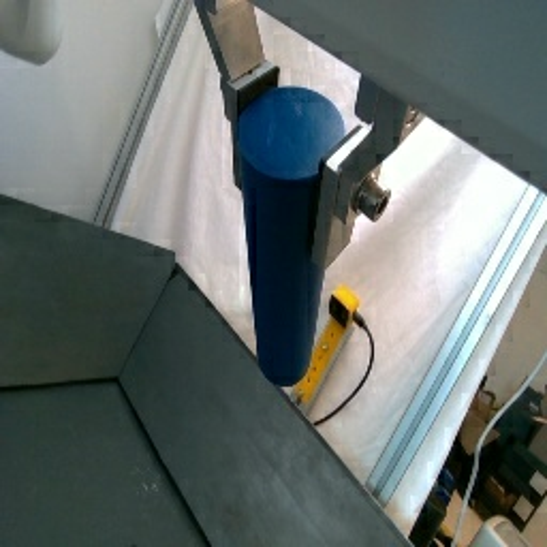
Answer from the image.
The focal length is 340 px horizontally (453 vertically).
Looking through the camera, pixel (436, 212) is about 59.3 cm away.
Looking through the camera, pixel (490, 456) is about 379.9 cm away.
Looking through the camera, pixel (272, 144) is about 12.1 cm away.
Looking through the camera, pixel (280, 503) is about 49.2 cm away.
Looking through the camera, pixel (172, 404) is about 57.4 cm away.
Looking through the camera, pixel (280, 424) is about 55.6 cm away.
